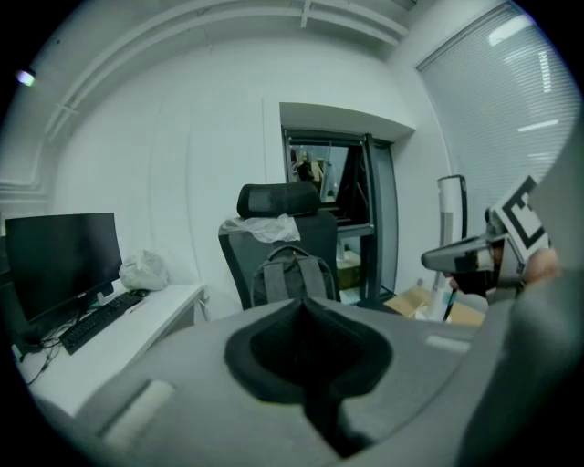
The vector from the surface at (360, 158) to the surface at (225, 138) has a length of 120.1 centimeters.
Measured point to point, the surface at (285, 121) and the surface at (284, 105) are 18.5 centimeters apart.
In the comparison between the surface at (285, 121) and the surface at (284, 105), the closer to the camera is the surface at (284, 105).
Relative to the camera, the surface at (268, 216) sits at a depth of 62.2 centimeters.
The Euclidean distance from the surface at (400, 193) to the surface at (388, 166) measures 34.2 centimeters.
